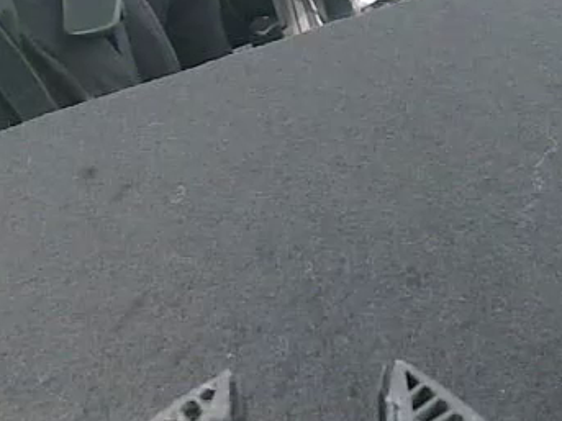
Work out how far point (x=2, y=416) is from the camera's viewpoint. Give it in inches. Number only.
=> 11.4
Straight-line distance, point (x=464, y=92) to point (x=126, y=305), in inches? Number only.
=> 7.1
Kindly provide the distance between point (x=282, y=194) and point (x=538, y=397). Give it in inches. Number only.
=> 5.6
distance camera point (x=51, y=197)
Give it in inches. Number only.
=> 14.6
distance from camera to point (x=282, y=194), in inches? Number only.
=> 13.1
depth of point (x=226, y=208)
Give it in inches. Number only.
=> 13.2
At what distance from the camera does point (x=538, y=397) appear, in inches? Number only.
=> 9.4
